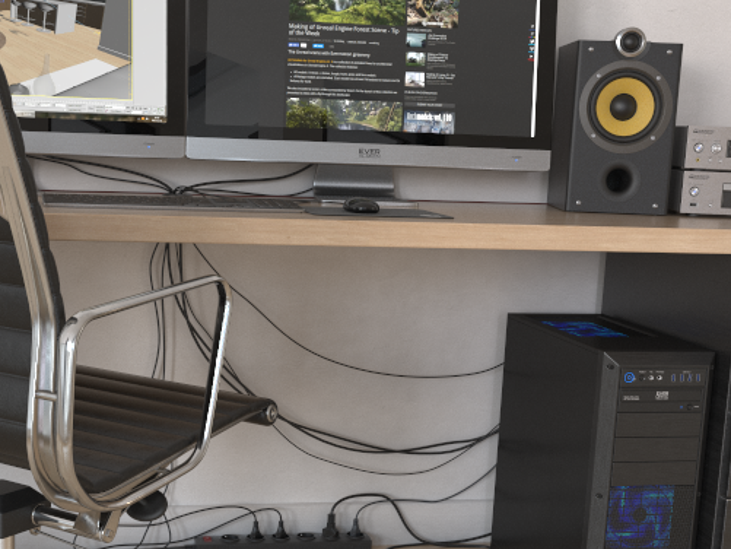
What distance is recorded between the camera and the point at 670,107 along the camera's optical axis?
256 cm

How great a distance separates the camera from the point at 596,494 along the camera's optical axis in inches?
91.7

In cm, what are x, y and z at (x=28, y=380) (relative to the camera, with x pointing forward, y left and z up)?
(162, 43, -13)

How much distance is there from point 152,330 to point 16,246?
3.52 feet

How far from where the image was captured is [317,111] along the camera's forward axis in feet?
8.23

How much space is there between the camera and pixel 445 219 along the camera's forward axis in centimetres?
221

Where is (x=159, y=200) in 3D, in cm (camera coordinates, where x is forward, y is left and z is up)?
(220, 35, 13)

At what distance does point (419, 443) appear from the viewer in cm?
282

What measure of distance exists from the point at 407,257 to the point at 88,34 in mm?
813

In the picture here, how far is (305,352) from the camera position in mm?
2721

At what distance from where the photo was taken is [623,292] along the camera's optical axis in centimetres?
273

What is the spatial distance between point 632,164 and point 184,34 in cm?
90

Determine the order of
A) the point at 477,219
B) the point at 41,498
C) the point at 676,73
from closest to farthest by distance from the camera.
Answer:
the point at 41,498
the point at 477,219
the point at 676,73

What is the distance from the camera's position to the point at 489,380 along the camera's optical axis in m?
2.84

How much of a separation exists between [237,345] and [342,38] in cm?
66

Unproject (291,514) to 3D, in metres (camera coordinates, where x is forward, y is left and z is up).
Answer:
(2.74, 0.16, -0.51)

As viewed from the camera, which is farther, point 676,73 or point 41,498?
point 676,73

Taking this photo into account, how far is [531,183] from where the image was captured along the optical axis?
2810mm

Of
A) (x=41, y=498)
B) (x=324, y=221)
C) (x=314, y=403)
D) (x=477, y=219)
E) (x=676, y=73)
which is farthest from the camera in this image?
(x=314, y=403)

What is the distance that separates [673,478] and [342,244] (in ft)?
2.50

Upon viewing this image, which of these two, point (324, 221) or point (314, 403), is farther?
point (314, 403)

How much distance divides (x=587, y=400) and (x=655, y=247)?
0.31m
